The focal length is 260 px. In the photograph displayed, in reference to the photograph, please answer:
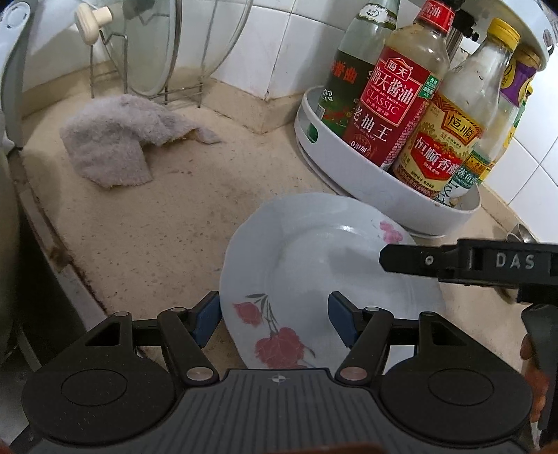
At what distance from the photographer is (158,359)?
132 millimetres

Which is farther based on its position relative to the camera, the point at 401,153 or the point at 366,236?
the point at 401,153

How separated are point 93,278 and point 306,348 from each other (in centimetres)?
15.5

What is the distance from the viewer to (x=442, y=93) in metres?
0.177

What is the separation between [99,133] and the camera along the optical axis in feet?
0.645

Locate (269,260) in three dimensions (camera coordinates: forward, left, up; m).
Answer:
(0.170, 0.006, -0.015)

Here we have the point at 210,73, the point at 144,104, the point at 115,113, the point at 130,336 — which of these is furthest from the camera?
the point at 210,73

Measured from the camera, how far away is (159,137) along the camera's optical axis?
8.65 inches

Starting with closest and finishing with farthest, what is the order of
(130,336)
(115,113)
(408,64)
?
(130,336), (408,64), (115,113)

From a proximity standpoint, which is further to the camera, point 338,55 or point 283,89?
point 283,89

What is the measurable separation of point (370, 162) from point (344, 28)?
0.261 metres

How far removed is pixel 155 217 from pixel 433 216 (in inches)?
10.78

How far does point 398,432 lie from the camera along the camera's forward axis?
3.9 cm

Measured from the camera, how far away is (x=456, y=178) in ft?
0.816

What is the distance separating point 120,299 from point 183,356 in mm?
119

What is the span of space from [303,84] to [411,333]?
1.219 ft

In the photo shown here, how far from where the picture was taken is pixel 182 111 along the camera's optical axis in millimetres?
321

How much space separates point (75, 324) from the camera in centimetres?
12.4

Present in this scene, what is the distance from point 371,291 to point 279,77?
0.284m

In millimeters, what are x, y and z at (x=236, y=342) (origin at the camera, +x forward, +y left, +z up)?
(127, 22, -55)

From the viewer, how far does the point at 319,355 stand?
0.482 ft

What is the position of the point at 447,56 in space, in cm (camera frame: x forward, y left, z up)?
(15.6, -15.2, 16.3)

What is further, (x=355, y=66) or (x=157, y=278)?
(x=355, y=66)
